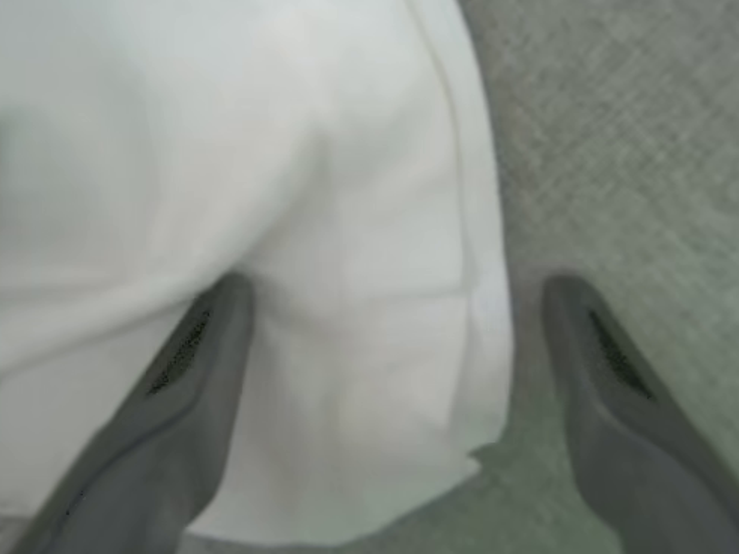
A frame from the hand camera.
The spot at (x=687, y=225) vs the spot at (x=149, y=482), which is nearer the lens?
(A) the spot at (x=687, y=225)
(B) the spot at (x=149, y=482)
(B)
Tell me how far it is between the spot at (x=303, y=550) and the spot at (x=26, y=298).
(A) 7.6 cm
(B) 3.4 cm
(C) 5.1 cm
(C)
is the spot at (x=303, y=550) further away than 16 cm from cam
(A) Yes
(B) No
(B)
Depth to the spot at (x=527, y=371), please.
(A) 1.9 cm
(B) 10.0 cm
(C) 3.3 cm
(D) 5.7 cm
(B)
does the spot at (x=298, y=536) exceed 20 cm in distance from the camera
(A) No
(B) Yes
(A)
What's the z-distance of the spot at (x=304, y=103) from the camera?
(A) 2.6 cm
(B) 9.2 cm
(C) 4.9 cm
(B)
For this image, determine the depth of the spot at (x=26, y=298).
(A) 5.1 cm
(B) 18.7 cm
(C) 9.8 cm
(C)
